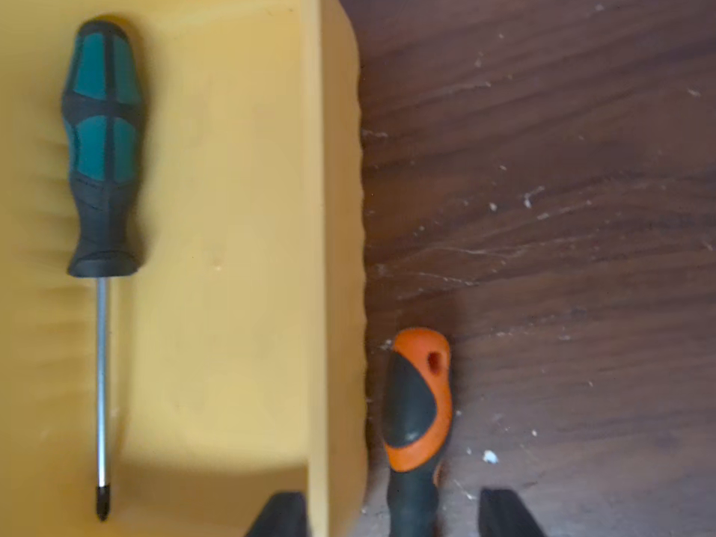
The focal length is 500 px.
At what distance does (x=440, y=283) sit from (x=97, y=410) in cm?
16.2

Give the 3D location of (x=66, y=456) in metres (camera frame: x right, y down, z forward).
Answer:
(-0.123, 0.074, 0.221)

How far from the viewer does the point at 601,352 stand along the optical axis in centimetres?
17.5

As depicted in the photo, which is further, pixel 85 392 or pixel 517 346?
pixel 85 392

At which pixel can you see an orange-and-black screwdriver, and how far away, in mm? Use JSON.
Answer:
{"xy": [414, 428], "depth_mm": 170}

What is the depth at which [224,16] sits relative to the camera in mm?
233

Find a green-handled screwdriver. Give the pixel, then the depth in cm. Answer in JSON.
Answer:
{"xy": [100, 149], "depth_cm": 22.0}

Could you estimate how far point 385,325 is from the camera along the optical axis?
20.1cm

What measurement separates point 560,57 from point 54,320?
0.23 meters

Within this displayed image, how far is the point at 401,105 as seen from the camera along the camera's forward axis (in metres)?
0.20

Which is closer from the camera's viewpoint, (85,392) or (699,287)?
(699,287)

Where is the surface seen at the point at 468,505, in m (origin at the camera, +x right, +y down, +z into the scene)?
(0.041, 0.081, 0.190)

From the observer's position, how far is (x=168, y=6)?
0.23m

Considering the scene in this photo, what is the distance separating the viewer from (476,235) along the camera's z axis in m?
0.19

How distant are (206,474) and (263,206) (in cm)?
11.4

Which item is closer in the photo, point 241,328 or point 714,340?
point 714,340

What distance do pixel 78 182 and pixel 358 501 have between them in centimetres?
17.1

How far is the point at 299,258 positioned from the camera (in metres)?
0.21

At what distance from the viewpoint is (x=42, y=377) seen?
0.712ft
